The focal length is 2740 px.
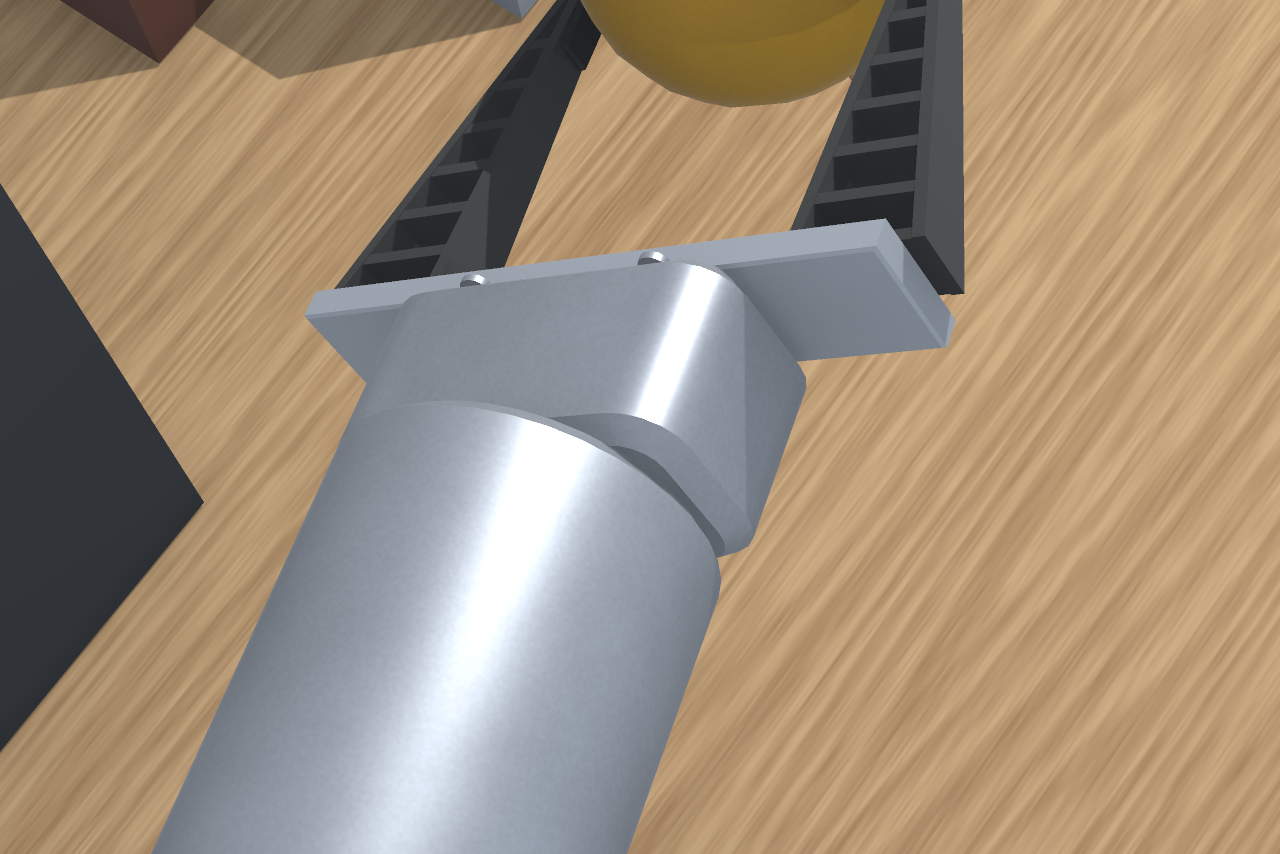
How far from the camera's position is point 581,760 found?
0.360 meters

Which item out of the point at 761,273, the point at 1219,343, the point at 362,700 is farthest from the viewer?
the point at 1219,343

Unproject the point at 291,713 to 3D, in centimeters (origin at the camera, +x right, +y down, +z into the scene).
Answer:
(-4.5, 3.7, 35.5)

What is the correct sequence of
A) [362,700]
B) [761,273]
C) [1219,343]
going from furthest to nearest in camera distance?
1. [1219,343]
2. [761,273]
3. [362,700]

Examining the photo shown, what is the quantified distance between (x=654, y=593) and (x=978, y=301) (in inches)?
46.82

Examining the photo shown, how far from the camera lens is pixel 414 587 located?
36.2cm

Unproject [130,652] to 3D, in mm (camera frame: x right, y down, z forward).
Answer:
(-280, 124, 1507)

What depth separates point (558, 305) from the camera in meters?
0.401

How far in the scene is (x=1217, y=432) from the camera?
4.934 ft

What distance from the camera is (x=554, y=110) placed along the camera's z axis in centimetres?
46.9

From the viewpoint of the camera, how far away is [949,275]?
391 millimetres

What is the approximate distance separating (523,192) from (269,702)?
0.130m

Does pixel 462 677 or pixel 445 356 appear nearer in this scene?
pixel 462 677

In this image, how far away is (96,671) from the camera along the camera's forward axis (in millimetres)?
1504

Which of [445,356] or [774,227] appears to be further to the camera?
[774,227]

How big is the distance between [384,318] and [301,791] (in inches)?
4.35

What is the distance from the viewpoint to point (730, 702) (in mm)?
1468

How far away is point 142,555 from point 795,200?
42.2cm

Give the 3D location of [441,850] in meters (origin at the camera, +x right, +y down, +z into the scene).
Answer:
(-0.025, 0.053, 0.344)

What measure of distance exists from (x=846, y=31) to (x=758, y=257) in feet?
0.215

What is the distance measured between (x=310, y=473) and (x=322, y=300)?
110.3cm

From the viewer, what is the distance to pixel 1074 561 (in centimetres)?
148.2
